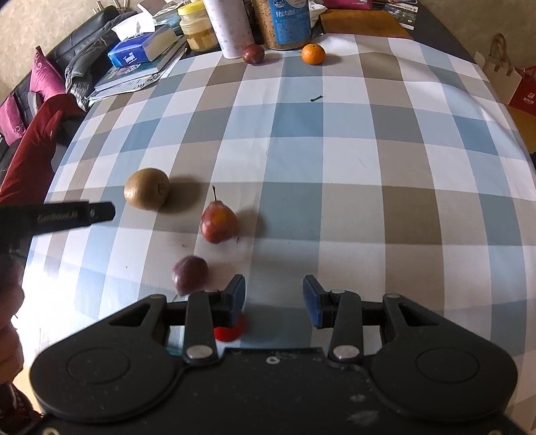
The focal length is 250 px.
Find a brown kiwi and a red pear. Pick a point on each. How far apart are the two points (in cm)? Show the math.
Brown kiwi: pixel (147, 186), depth ~ 25.0 cm
Red pear: pixel (218, 219), depth ~ 22.9 cm
Offset across the image ~ 9.5 cm
Depth offset = 25.0 - 22.9 = 2.1 cm
Total distance = sqrt(offset across the image**2 + depth offset**2) = sqrt(9.5**2 + 2.1**2) = 9.7 cm
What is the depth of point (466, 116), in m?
0.262
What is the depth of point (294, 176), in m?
0.268
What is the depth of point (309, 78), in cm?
33.1
